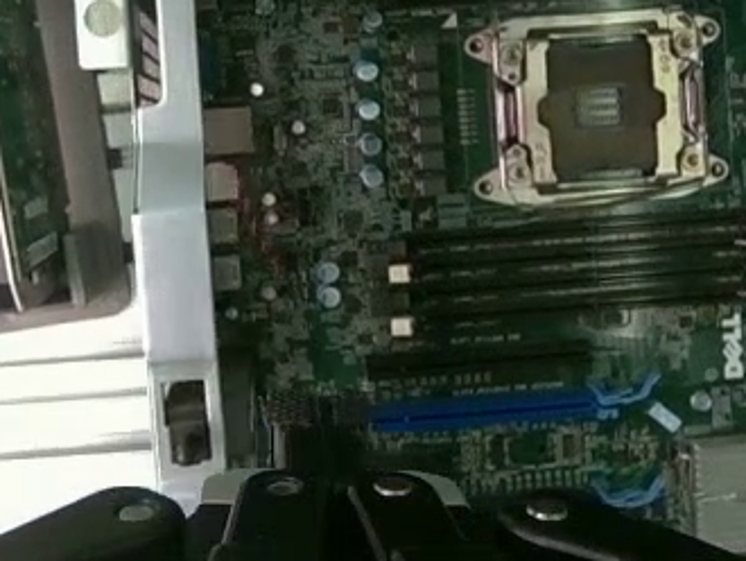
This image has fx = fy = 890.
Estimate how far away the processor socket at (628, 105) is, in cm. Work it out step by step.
Physical size: about 8.4 cm
Opposite edges: (493, 114), (703, 101)
Size in the image = sqrt((703 - 493)^2 + (114 - 101)^2) = 210 px
Distance from the camera = focal length * physical size / size in the image = 890 * 8.4 / 210 = 35.6 cm
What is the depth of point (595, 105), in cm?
35.3
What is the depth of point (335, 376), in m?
0.358
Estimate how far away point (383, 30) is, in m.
0.354
